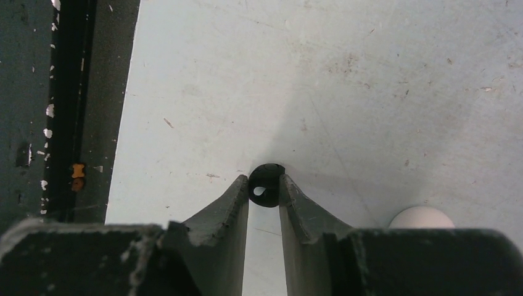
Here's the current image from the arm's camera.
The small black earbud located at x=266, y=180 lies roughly 5 mm from the fingertips.
